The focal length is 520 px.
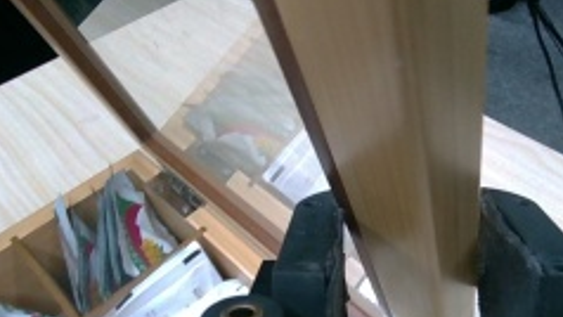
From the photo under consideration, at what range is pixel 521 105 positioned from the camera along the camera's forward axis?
1312 mm

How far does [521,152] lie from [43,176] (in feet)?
1.216

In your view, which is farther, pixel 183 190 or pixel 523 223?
pixel 183 190

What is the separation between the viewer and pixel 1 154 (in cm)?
45.7

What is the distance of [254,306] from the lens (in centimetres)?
7.1

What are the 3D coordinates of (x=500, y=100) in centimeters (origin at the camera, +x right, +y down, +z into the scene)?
(59.3, -15.9, 133.3)

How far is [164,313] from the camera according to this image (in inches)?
10.28

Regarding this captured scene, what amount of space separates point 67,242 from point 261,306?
0.767ft

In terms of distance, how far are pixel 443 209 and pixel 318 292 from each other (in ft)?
0.076

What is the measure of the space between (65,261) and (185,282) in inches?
2.49

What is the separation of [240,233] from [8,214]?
8.96 inches

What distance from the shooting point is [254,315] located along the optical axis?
0.229 feet

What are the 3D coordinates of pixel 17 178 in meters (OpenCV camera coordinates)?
(-0.200, 0.017, 0.434)

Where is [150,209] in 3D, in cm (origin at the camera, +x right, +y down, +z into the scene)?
(-7.4, 3.0, 31.2)

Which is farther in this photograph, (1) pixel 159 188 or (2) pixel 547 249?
(1) pixel 159 188

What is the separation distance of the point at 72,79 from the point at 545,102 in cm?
119.6

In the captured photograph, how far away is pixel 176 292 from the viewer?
0.263m

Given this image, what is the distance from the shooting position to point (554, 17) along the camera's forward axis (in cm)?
157.4

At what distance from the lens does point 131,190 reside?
12.18 inches

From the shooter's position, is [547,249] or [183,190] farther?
[183,190]

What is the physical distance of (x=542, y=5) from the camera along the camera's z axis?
63.92 inches
